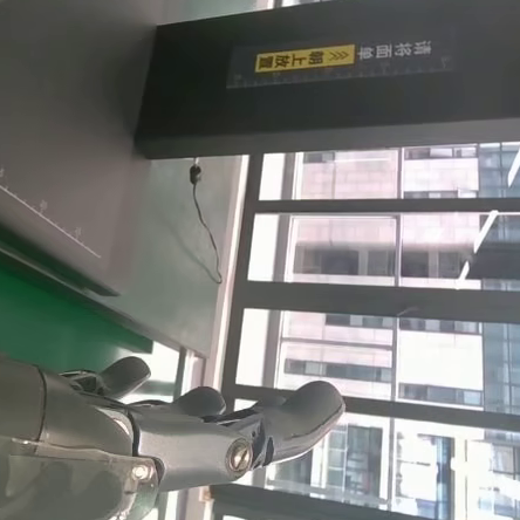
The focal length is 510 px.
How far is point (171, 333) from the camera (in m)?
0.69
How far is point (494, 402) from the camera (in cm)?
279.8
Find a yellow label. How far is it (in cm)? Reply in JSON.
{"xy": [343, 60], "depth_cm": 45.1}
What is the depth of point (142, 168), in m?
0.52
